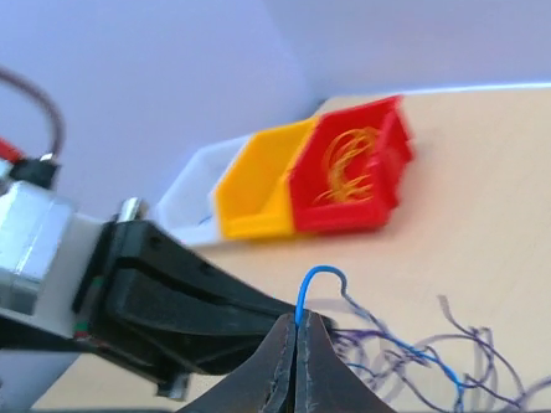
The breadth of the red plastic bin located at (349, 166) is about 6.2 in.
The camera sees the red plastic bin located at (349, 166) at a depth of 26.3 in.
